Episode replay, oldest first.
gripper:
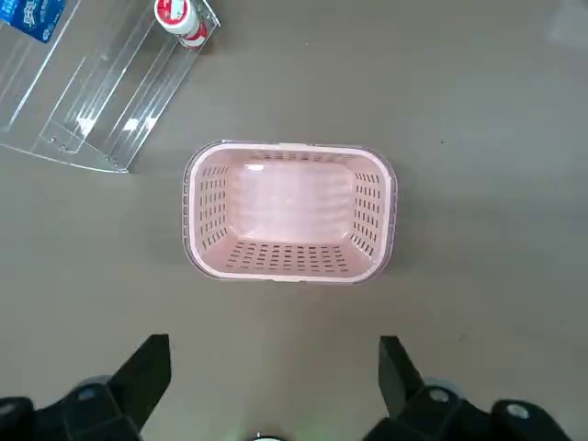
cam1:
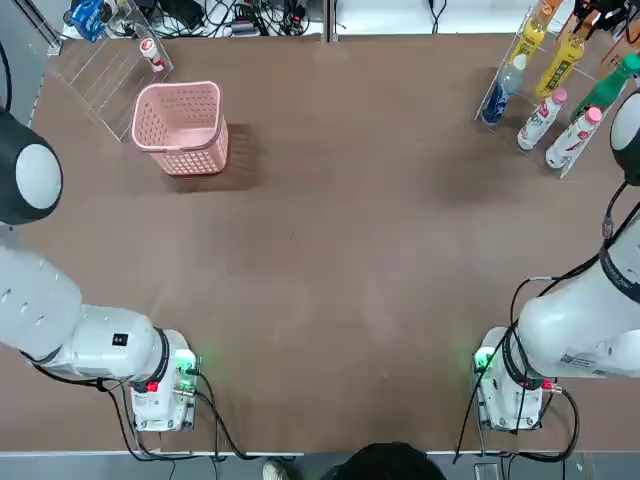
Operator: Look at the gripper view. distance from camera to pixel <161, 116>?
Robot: approx. 25.4 in
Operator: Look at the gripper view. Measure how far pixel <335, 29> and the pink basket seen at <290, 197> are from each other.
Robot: approx. 12.0 in
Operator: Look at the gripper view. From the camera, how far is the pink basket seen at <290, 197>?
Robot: approx. 26.3 in
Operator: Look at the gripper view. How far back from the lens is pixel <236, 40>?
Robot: approx. 24.6 in
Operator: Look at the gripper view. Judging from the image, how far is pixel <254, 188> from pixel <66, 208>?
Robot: approx. 14.3 in
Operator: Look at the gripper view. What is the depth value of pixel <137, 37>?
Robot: approx. 24.2 in
